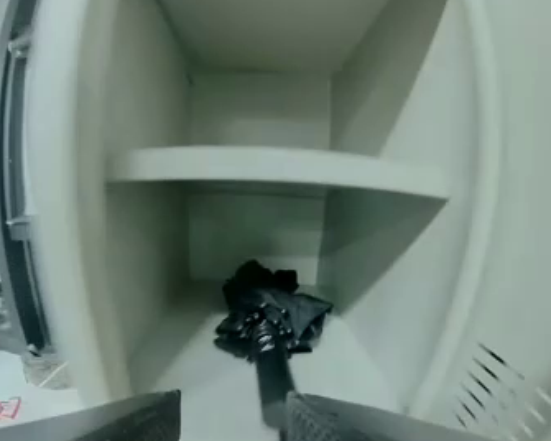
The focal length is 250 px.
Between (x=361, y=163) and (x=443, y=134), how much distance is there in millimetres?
81

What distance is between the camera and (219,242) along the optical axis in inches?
20.94

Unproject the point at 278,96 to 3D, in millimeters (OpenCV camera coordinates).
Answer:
(11, -264, 525)

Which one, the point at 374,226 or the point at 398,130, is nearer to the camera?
the point at 398,130

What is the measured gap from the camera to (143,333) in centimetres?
25.8

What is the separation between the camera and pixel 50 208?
0.12 metres

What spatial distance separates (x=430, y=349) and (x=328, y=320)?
8.42 inches

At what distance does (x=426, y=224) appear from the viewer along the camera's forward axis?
21.5 cm

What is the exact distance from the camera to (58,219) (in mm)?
120

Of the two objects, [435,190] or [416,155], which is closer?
[435,190]

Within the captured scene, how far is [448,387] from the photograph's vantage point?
139mm

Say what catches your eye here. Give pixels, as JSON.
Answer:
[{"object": "folded black umbrella", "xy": [272, 315]}]

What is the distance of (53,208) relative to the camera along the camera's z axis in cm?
11.9

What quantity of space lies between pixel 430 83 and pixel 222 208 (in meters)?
0.42

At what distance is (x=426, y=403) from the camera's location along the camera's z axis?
152mm

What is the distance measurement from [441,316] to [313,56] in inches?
18.43

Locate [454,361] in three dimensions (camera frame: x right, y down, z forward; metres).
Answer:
(0.132, 0.091, 0.142)

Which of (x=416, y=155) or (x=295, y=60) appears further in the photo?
(x=295, y=60)
